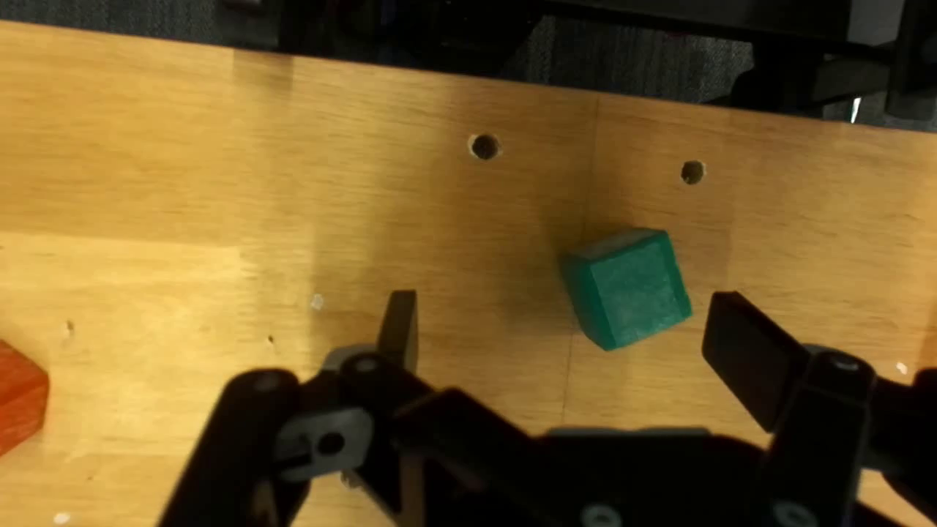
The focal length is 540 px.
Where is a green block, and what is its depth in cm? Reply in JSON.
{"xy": [636, 296], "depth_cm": 18.3}
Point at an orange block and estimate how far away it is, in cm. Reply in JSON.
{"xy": [20, 400], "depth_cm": 17.1}
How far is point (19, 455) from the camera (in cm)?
18.7
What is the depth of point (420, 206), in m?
0.20
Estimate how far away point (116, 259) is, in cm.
18.4
